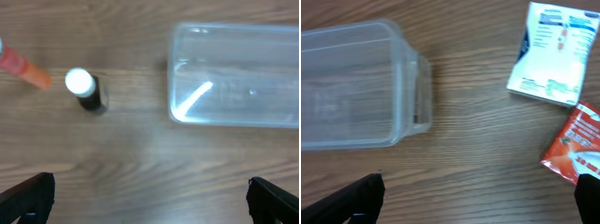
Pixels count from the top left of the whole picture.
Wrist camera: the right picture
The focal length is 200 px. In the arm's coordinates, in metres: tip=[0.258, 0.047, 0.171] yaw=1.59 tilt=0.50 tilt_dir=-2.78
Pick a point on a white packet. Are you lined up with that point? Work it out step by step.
White packet: at (557, 53)
Going straight down, the gripper lands at: (501, 141)
Offset right in the picture ≈ 0.066 m
Offset up in the picture ≈ 0.108 m
Picture right, in the arm's axes = (cos(yaw), sin(yaw)) = (cos(1.59), sin(1.59)) = (-0.019, 1.000)
Picture up, in the arm's axes = (-sin(yaw), cos(yaw)) = (-1.000, -0.019)
Move = offset right × picture right + offset up × picture up = 0.066 × (-0.019, 1.000) + 0.108 × (-1.000, -0.019) = (-0.109, 0.064) m
Goal = tip + move = (0.258, 0.047) + (-0.109, 0.064) = (0.149, 0.111) m
Length of the move = √((-0.109)² + 0.064²) = 0.126 m
Lined up (within 0.02 m)? 0.126 ≥ 0.02, so no
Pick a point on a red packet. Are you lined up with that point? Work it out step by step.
Red packet: at (590, 144)
Going straight down, the gripper lands at: (501, 141)
Offset right in the picture ≈ 0.101 m
Offset up in the picture ≈ 0.003 m
Picture right, in the arm's axes = (cos(yaw), sin(yaw)) = (cos(1.59), sin(1.59)) = (-0.019, 1.000)
Picture up, in the arm's axes = (-sin(yaw), cos(yaw)) = (-1.000, -0.019)
Move = offset right × picture right + offset up × picture up = 0.101 × (-0.019, 1.000) + 0.003 × (-1.000, -0.019) = (-0.005, 0.101) m
Goal = tip + move = (0.258, 0.047) + (-0.005, 0.101) = (0.253, 0.148) m
Length of the move = √((-0.005)² + 0.101²) = 0.101 m
Lined up (within 0.02 m)? 0.101 ≥ 0.02, so no
